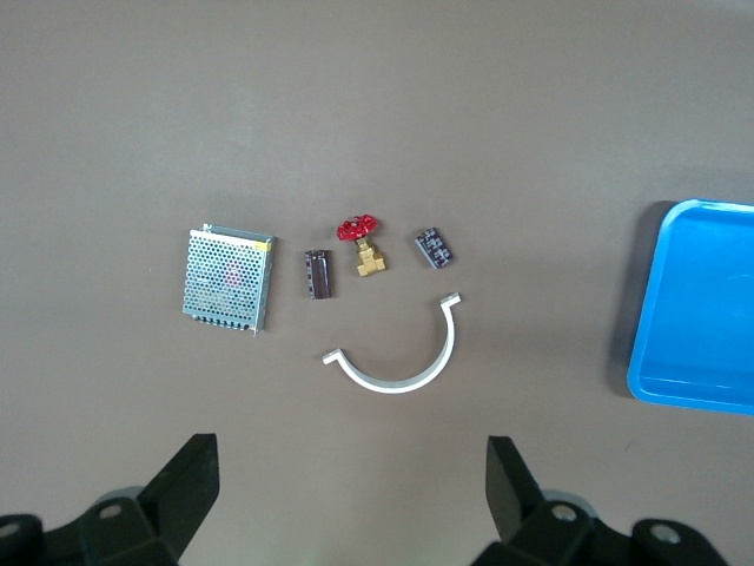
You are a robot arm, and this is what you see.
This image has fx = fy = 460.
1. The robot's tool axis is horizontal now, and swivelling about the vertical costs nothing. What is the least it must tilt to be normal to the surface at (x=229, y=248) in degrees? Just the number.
84
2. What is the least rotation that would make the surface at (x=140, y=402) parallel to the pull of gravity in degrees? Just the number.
90
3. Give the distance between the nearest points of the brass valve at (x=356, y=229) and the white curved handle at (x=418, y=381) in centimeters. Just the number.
8
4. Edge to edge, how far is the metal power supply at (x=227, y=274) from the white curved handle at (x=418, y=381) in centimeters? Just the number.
9
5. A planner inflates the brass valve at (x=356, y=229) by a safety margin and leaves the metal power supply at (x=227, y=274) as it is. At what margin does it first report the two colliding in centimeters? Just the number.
8
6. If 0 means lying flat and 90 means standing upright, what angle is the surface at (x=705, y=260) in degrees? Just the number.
1
